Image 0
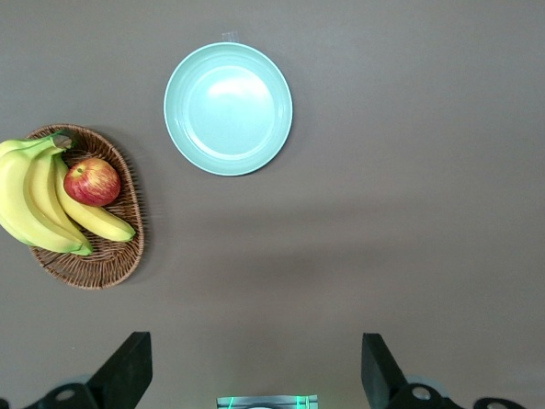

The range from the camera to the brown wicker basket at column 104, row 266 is 0.625 m.
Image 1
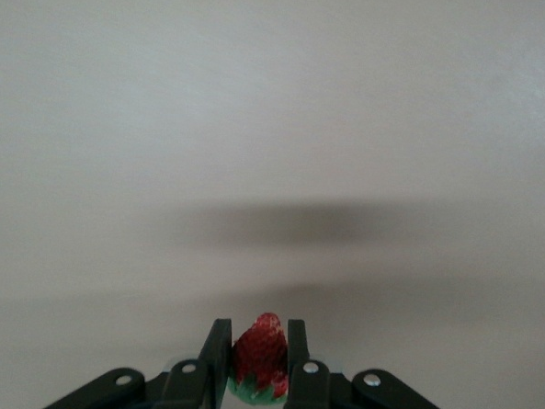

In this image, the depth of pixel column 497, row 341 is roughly 0.268 m.
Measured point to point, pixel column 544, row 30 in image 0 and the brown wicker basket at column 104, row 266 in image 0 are 0.791 m apart.
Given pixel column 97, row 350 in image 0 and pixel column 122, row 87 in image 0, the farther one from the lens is pixel column 97, row 350 in image 0.
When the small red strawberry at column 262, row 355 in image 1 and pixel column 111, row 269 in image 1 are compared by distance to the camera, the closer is the small red strawberry at column 262, row 355 in image 1.
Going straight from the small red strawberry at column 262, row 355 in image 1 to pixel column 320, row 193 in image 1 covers 0.129 m.
